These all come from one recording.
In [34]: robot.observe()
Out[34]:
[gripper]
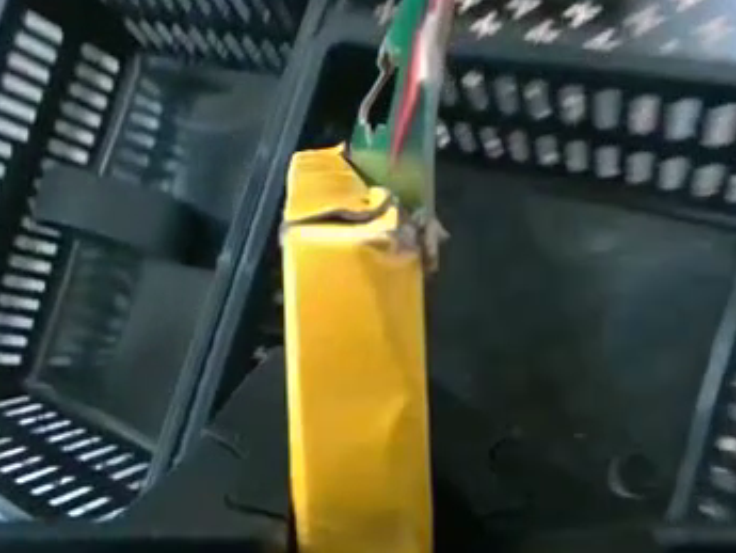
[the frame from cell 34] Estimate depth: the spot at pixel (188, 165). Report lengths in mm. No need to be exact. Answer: 232 millimetres.
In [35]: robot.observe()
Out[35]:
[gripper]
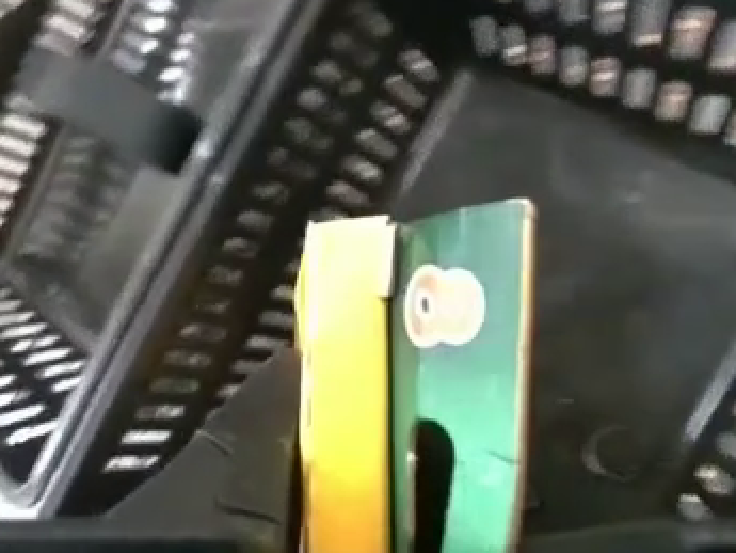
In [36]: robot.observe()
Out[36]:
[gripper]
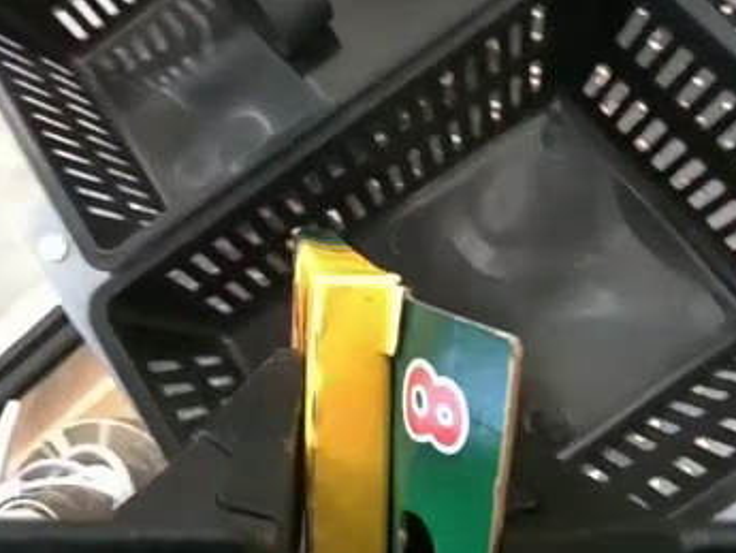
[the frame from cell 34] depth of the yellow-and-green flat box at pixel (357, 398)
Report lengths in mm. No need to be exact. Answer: 57 millimetres.
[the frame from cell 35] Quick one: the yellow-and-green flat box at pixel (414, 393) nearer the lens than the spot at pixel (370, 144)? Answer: Yes.
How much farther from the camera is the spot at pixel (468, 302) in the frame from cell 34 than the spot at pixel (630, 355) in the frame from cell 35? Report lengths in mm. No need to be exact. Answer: 33 millimetres.
